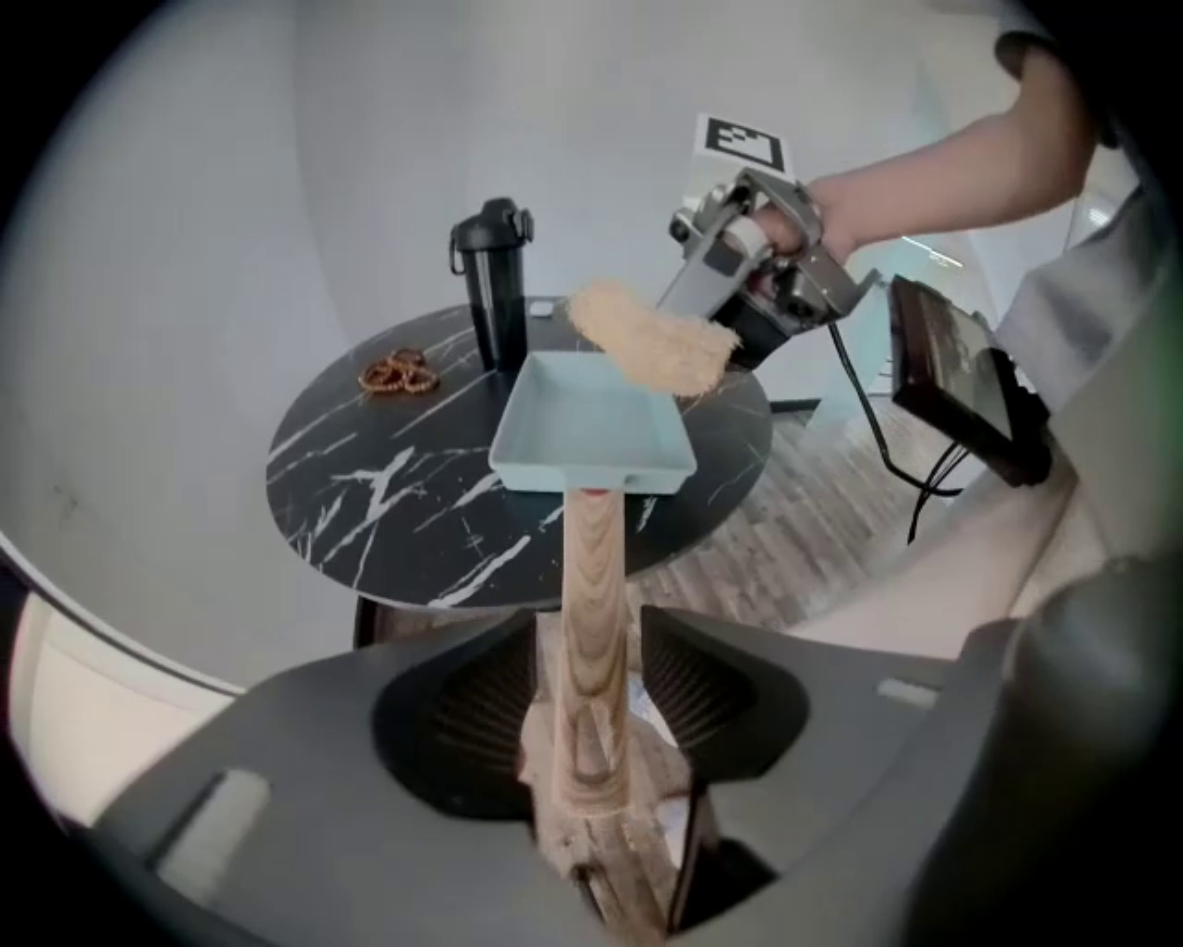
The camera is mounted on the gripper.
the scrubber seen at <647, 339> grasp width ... 4 centimetres
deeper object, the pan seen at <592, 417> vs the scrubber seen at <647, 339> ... The pan
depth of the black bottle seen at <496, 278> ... 29 centimetres
